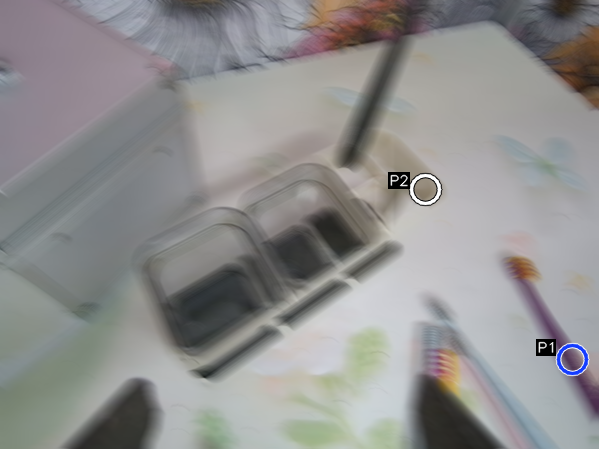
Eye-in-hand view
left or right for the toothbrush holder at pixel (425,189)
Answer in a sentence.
To grasp the toothbrush holder at pixel (425,189), the jaws have to slide right.
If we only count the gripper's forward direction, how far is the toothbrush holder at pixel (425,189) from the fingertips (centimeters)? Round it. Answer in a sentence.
The forward distance from the fingertips along the tool axis to the toothbrush holder at pixel (425,189) is 19 cm.
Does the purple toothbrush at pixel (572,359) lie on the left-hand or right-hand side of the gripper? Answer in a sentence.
The side of the gripper that the purple toothbrush at pixel (572,359) is on is the right.
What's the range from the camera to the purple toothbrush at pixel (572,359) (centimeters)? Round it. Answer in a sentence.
The purple toothbrush at pixel (572,359) is at a depth of 31 cm.
